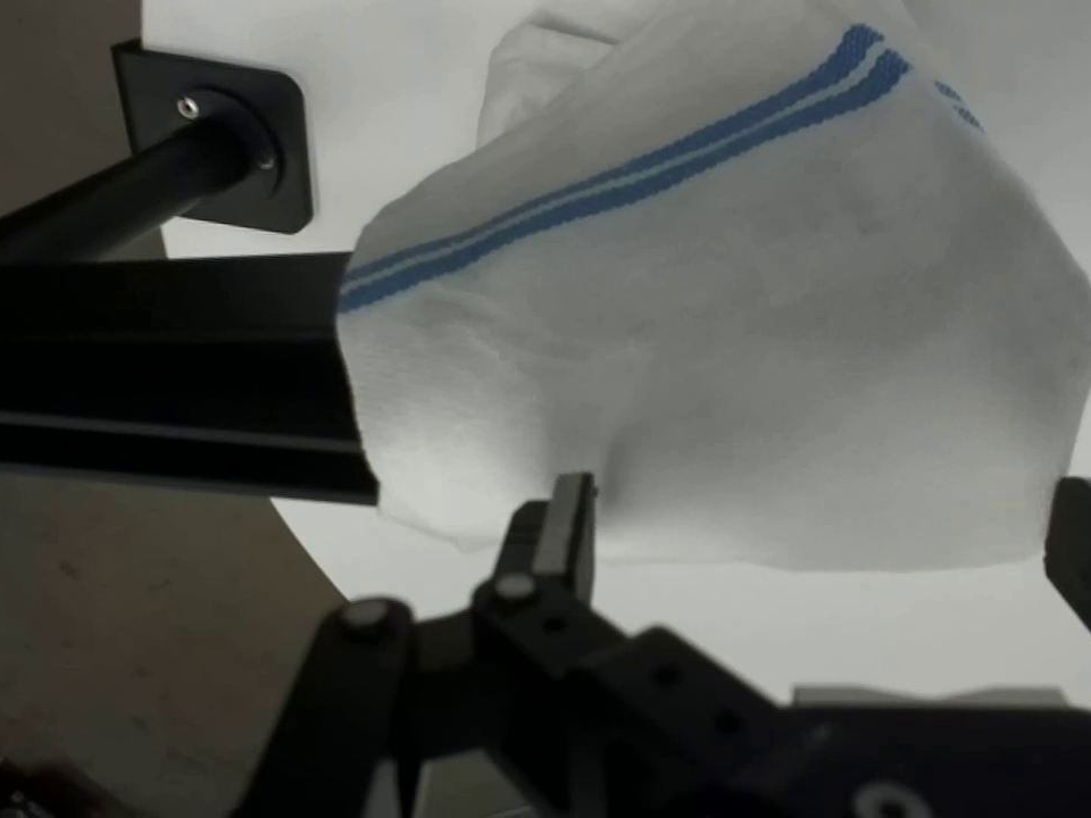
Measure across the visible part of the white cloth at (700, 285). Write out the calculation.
Real span ≈ 15.8 cm
Edges: (343, 285), (1088, 285)
Span in pixels = 1088 - 343 = 745 px
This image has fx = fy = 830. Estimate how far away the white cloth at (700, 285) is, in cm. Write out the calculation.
Depth = focal length * real span / span in pixels = 830 * 15.8 / 745 = 17.6 cm
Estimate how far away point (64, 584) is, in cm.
174.9
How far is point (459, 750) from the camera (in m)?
0.11
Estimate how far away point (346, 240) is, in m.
0.42
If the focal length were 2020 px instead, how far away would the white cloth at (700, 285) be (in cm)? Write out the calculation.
Depth = focal length * real span / span in pixels = 2020 * 15.8 / 745 = 42.8 cm
